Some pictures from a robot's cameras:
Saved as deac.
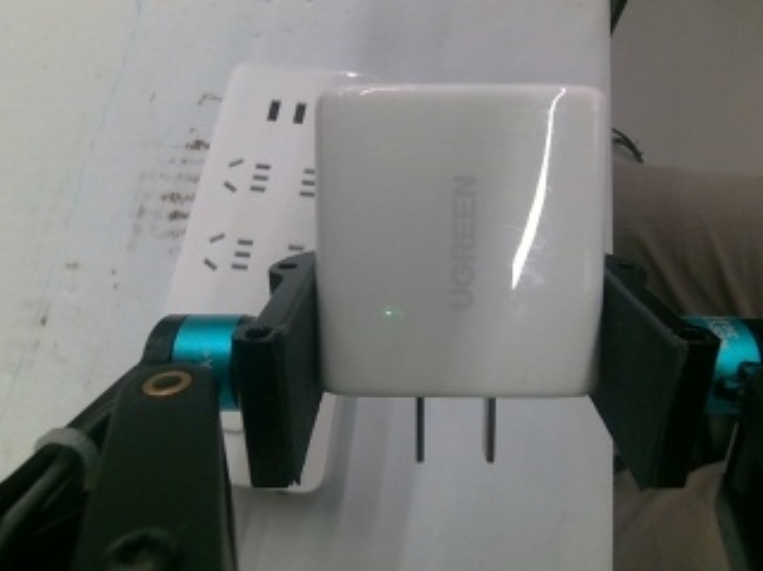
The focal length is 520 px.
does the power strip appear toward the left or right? left
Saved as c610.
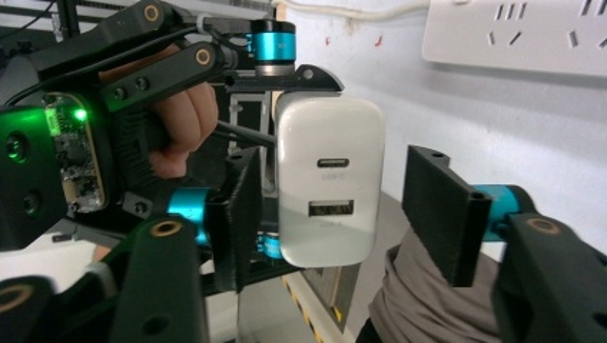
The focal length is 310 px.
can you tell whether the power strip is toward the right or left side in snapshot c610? right
